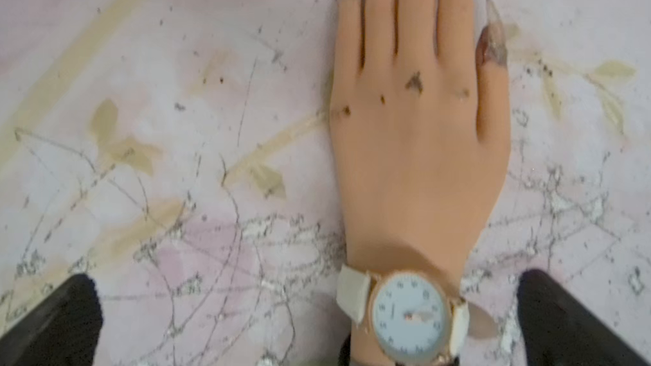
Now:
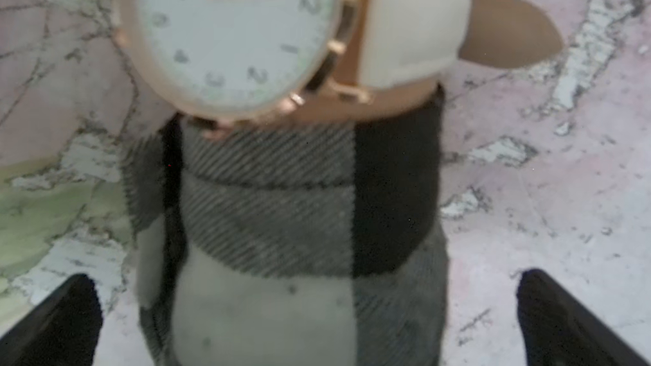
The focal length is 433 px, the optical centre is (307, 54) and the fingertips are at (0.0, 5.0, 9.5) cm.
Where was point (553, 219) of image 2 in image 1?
out of view
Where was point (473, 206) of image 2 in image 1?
out of view
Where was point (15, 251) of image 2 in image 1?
out of view
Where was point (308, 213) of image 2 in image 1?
out of view
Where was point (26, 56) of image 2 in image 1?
[246, 314]
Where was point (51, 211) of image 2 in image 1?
out of view
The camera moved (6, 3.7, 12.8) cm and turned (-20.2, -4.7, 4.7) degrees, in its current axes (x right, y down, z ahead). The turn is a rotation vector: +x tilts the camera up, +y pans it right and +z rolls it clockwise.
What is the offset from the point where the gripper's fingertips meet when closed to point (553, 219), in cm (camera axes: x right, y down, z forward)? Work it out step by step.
In image 1: out of view, so can't triangulate
Depth by eye ≈ 12.6 cm
Right of the camera ≈ 7.2 cm
Down from the camera ≈ 4.5 cm
From the fingertips = (right, down, depth) − fingertips = (7.2, 4.5, 12.6) − (0.0, 5.0, 9.5) = (7.2, -0.5, 3.1) cm
Between the fingers? no
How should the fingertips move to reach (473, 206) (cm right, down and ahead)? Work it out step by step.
In image 1: out of view, so can't triangulate
Depth by eye ≈ 12.1 cm
Right of the camera ≈ 4.7 cm
Down from the camera ≈ 4.0 cm
From the fingertips = (right, down, depth) − fingertips = (4.7, 4.0, 12.1) − (0.0, 5.0, 9.5) = (4.7, -1.0, 2.6) cm
Between the fingers? no
